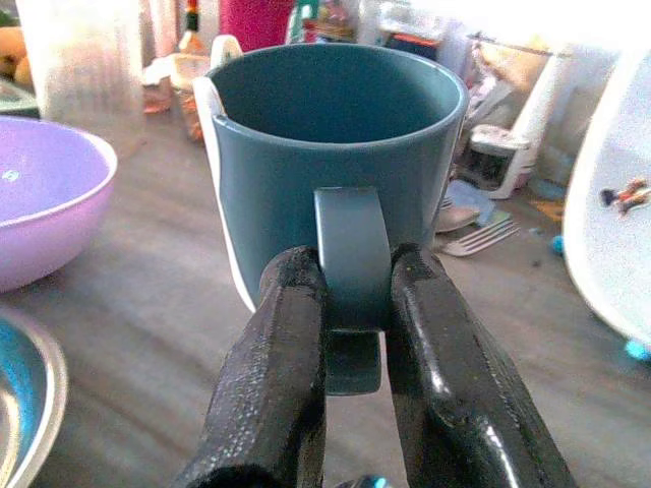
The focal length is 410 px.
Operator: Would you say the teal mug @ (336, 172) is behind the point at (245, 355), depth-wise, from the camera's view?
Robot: Yes.
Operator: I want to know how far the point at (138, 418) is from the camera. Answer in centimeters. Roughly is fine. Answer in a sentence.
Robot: The point at (138, 418) is at a depth of 17 centimeters.
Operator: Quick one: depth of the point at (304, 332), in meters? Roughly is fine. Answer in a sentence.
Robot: Measured from the camera, the point at (304, 332) is 0.06 meters away.
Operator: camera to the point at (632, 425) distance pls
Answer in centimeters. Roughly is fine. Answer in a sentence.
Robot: The point at (632, 425) is at a depth of 21 centimeters.
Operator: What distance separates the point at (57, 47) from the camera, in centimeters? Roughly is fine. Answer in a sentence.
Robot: The point at (57, 47) appears at a camera distance of 32 centimeters.
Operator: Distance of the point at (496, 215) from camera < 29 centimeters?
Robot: No.
